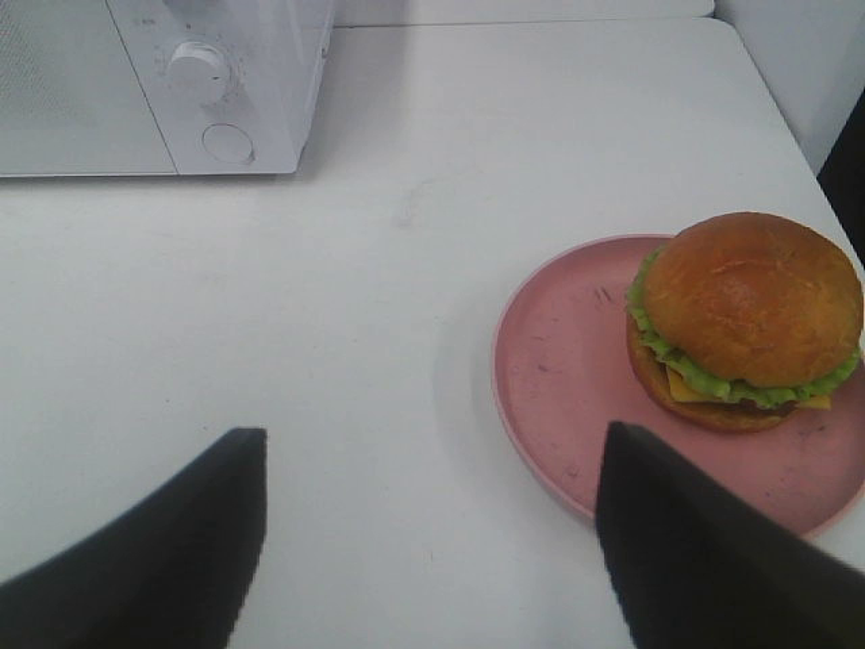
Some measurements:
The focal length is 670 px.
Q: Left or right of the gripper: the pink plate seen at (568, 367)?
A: I'd say right.
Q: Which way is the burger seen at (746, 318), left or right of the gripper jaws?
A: Right, I think.
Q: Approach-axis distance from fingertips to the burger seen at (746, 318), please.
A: Around 193 mm forward.
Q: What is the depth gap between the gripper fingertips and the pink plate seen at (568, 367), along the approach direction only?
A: Estimated 268 mm.
